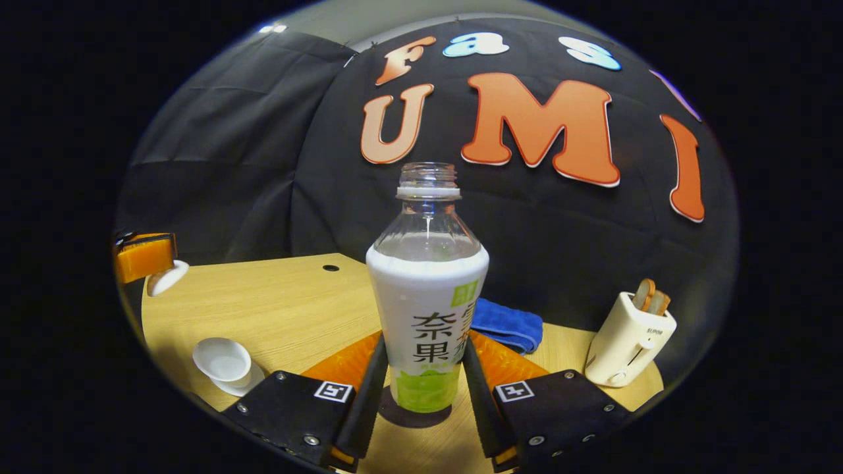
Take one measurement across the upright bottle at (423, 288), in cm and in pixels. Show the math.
Physical span ≈ 4.8 cm
Opposite edges: (375, 298), (485, 277)
Span in the image = √((485 - 375)² + (298 - 277)²) = 112 px
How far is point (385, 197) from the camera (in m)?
0.570
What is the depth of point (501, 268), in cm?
44.2
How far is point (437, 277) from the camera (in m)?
0.075
